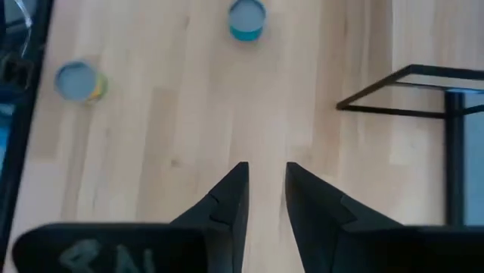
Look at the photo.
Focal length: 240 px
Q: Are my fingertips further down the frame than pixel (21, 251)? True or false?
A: False.
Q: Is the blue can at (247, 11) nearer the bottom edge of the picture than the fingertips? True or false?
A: False.
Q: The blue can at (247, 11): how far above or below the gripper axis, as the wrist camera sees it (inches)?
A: Around 4.1 in up, I think.
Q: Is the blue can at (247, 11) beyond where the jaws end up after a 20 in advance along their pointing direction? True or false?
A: False
